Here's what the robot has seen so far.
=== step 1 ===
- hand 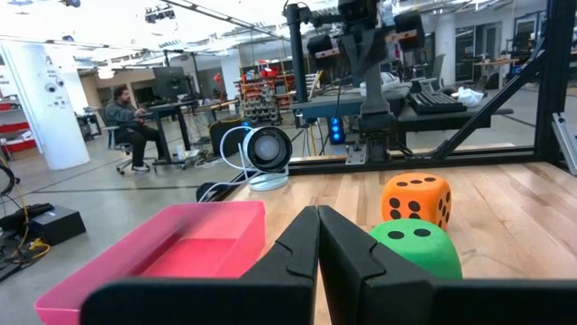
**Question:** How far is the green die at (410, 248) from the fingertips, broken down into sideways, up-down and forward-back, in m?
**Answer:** 0.105 m right, 0.117 m down and 0.142 m forward

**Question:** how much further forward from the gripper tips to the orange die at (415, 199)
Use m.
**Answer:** 0.268 m

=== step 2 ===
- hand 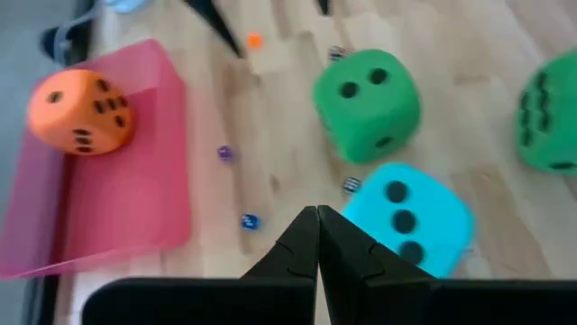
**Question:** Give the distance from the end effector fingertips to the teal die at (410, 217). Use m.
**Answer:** 0.117 m

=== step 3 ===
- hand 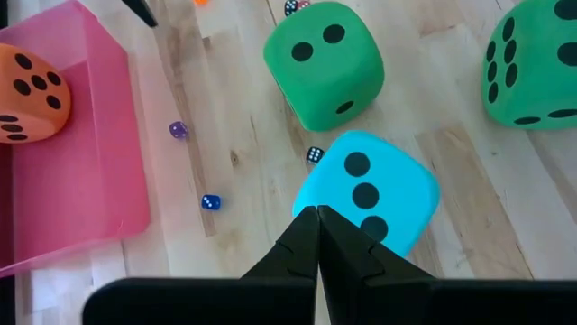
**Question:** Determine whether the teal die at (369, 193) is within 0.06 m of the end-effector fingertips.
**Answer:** nope

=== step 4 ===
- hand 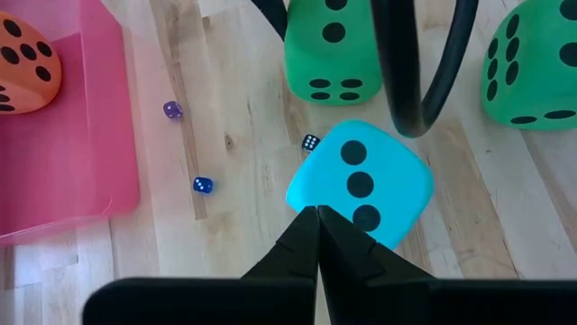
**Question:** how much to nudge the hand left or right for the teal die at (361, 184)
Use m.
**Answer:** 0.035 m right

